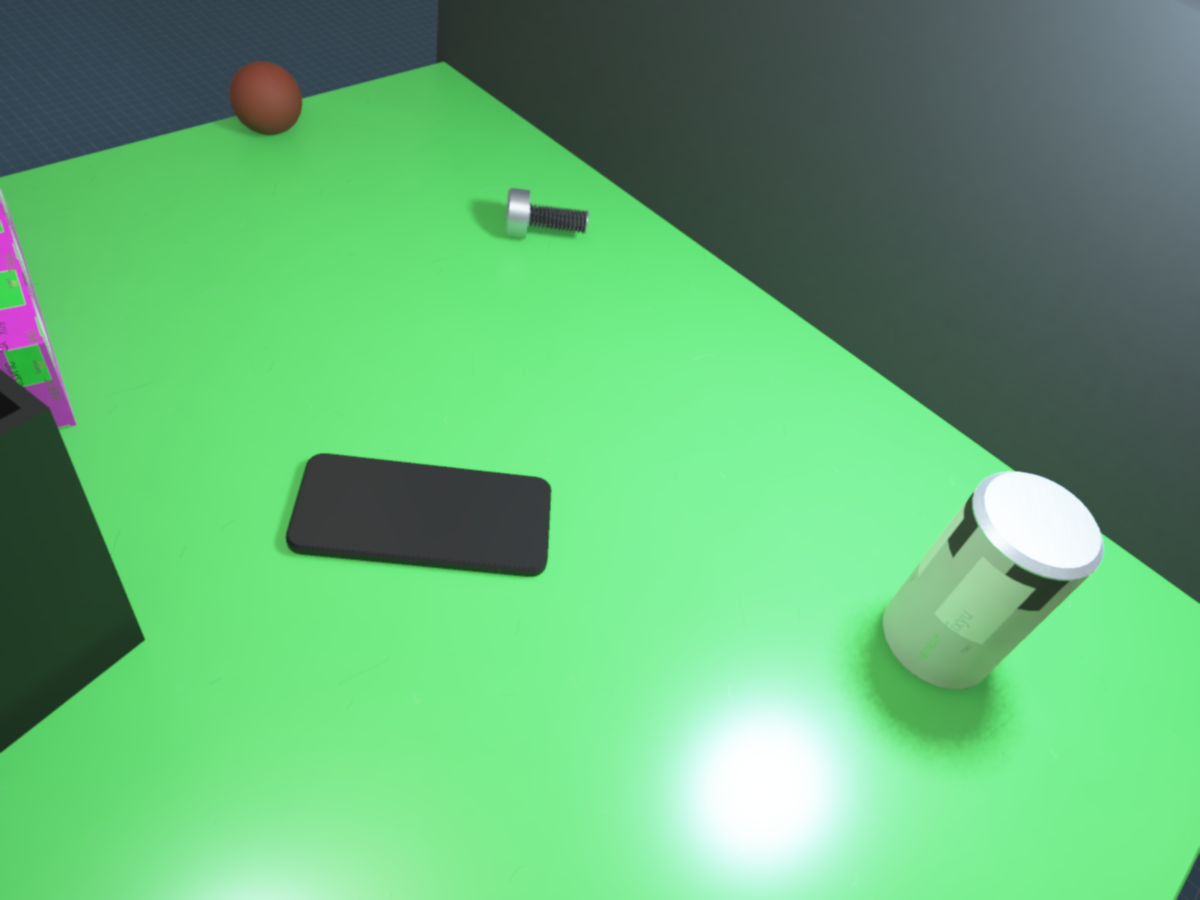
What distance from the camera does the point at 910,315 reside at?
64.7cm

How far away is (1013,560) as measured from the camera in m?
0.429

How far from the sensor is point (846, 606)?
0.542m

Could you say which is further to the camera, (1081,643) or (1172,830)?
(1081,643)

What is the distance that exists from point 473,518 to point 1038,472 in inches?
15.50

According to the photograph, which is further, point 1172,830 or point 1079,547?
point 1172,830

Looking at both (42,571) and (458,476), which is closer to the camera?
(42,571)

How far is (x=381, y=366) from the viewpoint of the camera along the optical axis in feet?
1.994

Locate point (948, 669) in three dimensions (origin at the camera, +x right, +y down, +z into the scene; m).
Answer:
(0.191, 0.120, 0.496)

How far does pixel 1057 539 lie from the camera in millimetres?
437

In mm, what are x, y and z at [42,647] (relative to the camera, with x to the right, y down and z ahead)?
(-243, 86, 395)

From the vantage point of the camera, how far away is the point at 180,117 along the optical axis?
1.902 m

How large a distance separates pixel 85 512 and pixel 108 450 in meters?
0.172

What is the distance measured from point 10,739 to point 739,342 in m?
0.511

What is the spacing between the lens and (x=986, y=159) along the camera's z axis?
0.559m

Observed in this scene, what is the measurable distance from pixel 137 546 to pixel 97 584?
0.090m

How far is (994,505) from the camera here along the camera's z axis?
446mm
